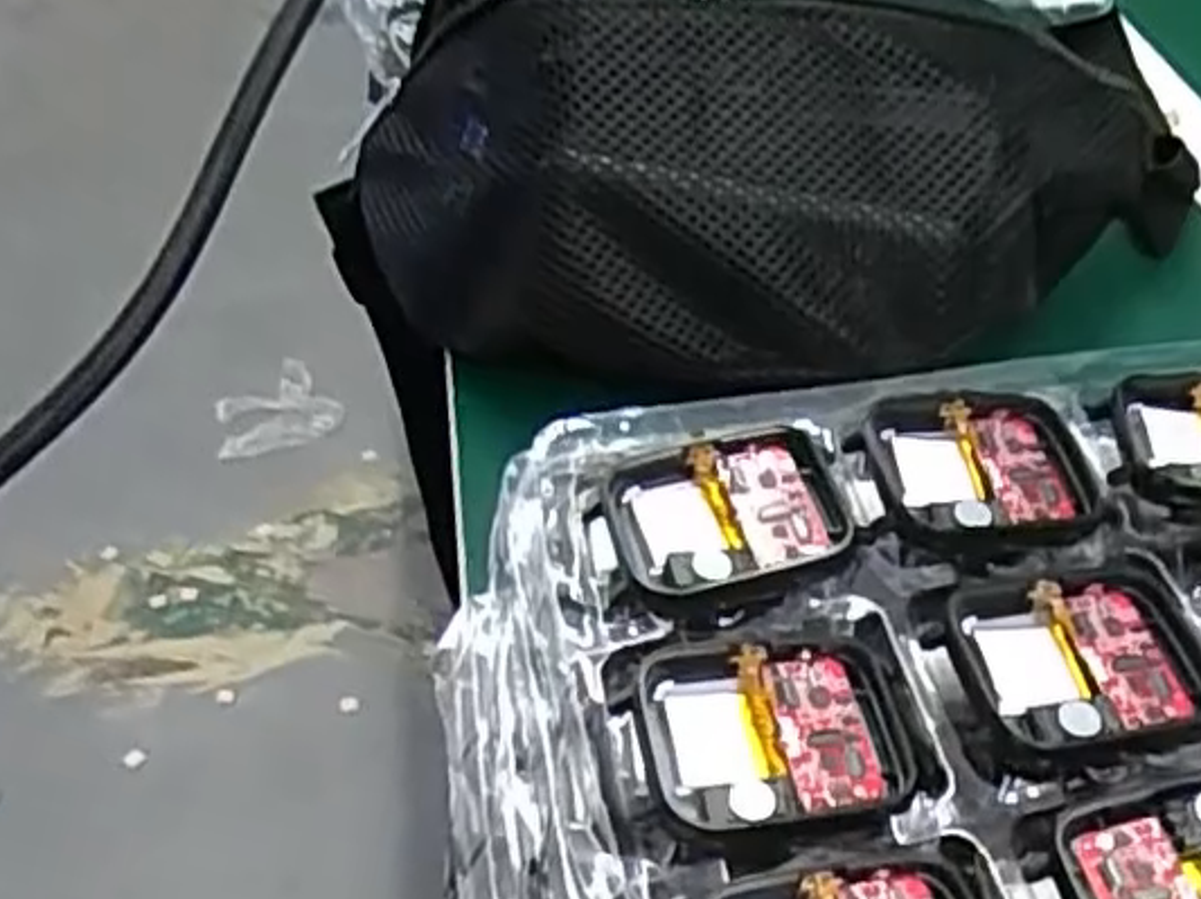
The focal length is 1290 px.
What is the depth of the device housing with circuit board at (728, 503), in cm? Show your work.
Edge pixels: (617, 549), (832, 481)
True size ≈ 4.3 cm
Size in the image = √((832 - 617)² + (549 - 481)²) = 225 px
Depth = focal length × true size / size in the image = 1290 × 4.3 / 225 = 24.7 cm
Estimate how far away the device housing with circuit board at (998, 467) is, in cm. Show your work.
Edge pixels: (879, 479), (1099, 479)
True size ≈ 4.4 cm
Size in the image = 1099 - 879 = 220 px
Depth = focal length × true size / size in the image = 1290 × 4.4 / 220 = 25.8 cm
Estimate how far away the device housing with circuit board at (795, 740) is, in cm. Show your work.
Edge pixels: (646, 742), (912, 743)
True size ≈ 4.5 cm
Size in the image = √((912 - 646)² + (743 - 742)²) = 266 px
Depth = focal length × true size / size in the image = 1290 × 4.5 / 266 = 21.8 cm
